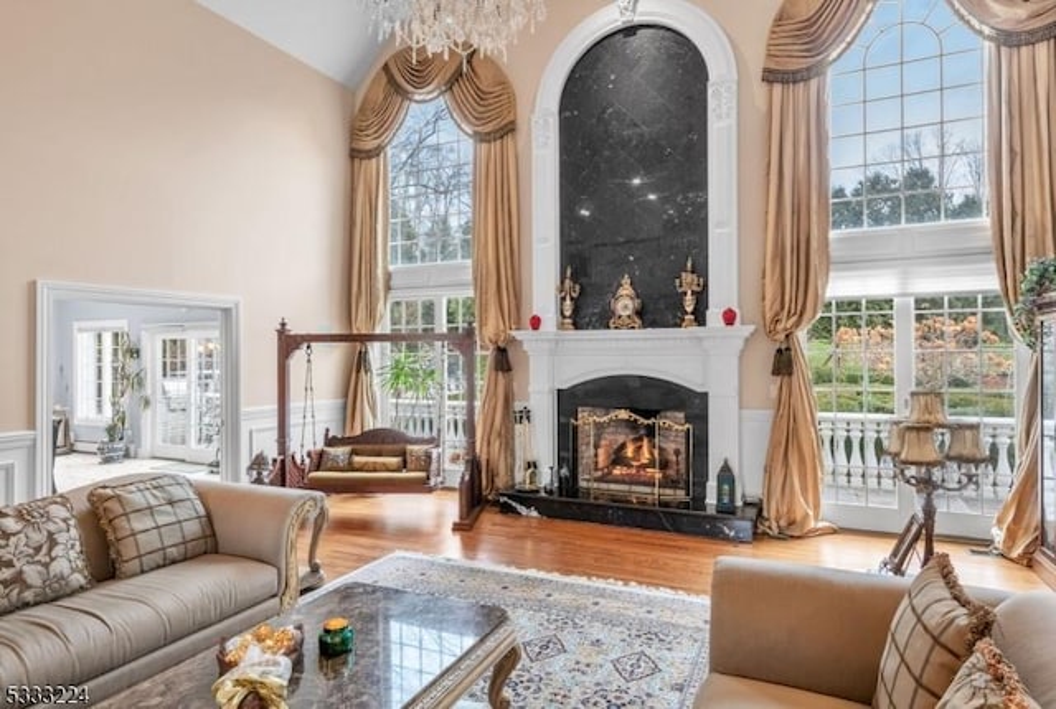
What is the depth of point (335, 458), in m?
5.461
